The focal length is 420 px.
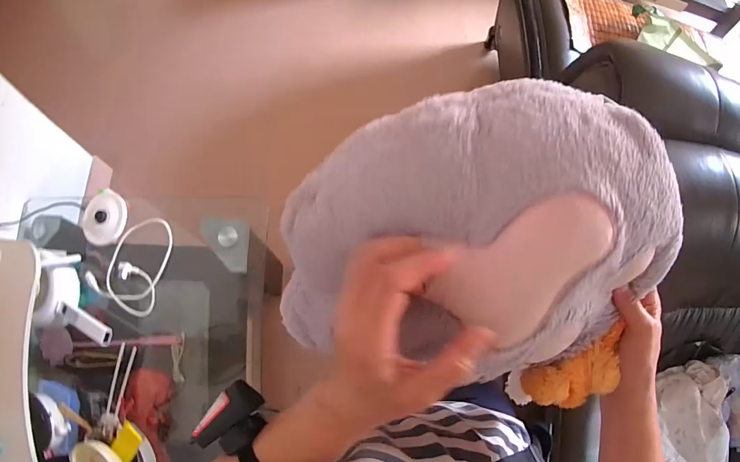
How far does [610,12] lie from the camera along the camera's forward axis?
48.27 inches

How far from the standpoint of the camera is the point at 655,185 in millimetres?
241

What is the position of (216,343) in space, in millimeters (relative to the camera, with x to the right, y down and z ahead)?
(-817, 599, 2071)

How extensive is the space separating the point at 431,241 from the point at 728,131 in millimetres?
792

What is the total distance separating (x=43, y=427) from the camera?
24.58 inches

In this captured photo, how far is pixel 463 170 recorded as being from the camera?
0.251m

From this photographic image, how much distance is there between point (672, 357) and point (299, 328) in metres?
0.979

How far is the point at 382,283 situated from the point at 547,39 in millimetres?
1125

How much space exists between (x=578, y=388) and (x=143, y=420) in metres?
0.973

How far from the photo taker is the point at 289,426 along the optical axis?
29.1 cm

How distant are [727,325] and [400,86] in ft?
4.915

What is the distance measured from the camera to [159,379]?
957 millimetres

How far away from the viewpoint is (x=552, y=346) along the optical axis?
297 millimetres

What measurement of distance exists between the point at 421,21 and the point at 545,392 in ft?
5.959

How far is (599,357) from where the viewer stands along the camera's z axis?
32.0 centimetres

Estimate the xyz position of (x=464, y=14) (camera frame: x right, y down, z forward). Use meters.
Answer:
(0.439, -1.033, 1.778)

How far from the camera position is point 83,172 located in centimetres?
122.7

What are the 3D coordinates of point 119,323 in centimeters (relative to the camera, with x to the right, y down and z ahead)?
(-67.6, 25.0, 96.3)
